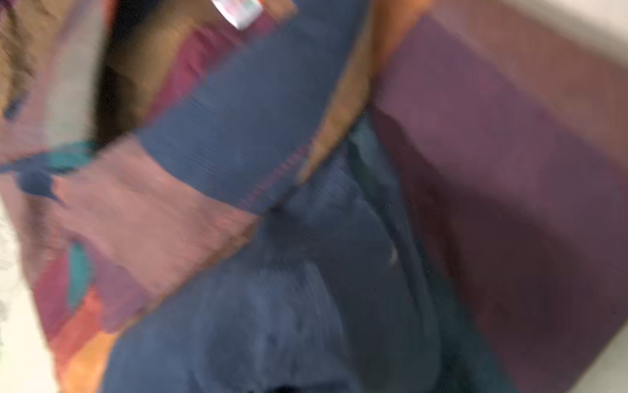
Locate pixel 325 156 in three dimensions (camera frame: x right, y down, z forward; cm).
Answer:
(0.3, -1.3, 13.4)

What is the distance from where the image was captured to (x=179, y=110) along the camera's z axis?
137mm

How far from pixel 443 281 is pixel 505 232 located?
0.02 meters

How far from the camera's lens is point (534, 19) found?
13.1 centimetres

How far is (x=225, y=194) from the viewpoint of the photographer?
0.452 feet

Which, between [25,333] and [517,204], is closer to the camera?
[517,204]

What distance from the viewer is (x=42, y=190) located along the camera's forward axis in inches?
6.87

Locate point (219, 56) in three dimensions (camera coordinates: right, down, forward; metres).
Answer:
(-0.039, -0.053, 0.155)

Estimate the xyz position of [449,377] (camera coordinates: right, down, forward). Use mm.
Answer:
(38, 49, 121)

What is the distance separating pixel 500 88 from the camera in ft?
0.41

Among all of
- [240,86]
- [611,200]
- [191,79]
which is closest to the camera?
[611,200]

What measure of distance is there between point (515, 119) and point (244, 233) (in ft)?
0.30

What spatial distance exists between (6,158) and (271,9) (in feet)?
0.48

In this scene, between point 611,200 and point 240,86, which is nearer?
point 611,200

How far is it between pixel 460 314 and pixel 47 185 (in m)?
0.18

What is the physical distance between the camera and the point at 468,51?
130mm

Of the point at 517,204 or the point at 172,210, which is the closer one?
the point at 517,204

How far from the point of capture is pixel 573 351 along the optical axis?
4.49 inches

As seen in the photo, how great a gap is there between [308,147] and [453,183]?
0.151ft

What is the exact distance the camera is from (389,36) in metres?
0.14

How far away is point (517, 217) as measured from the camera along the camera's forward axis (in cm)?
11.9

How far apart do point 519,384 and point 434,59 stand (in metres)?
0.09

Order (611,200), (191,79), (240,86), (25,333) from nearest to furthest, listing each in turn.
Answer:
(611,200)
(240,86)
(191,79)
(25,333)
